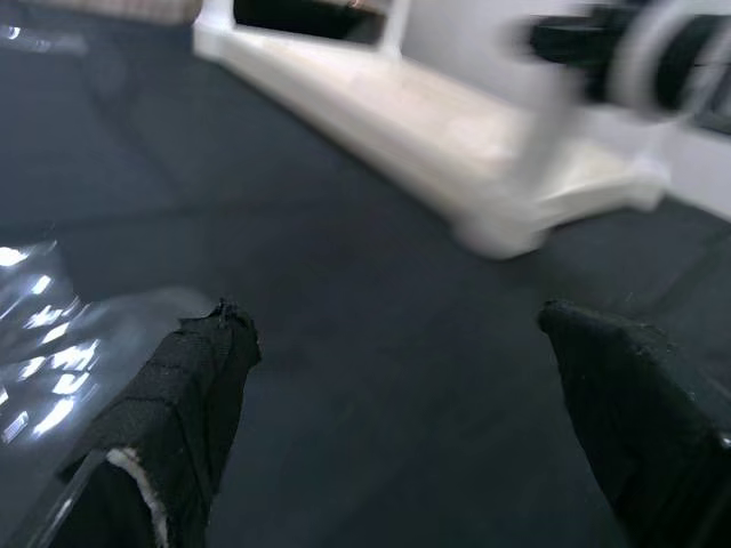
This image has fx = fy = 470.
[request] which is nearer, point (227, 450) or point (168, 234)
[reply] point (227, 450)
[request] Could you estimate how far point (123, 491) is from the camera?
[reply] around 56 mm
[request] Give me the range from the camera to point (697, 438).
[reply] around 60 mm
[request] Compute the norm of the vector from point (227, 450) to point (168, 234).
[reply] around 155 mm
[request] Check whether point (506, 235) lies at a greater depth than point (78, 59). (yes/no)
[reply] no
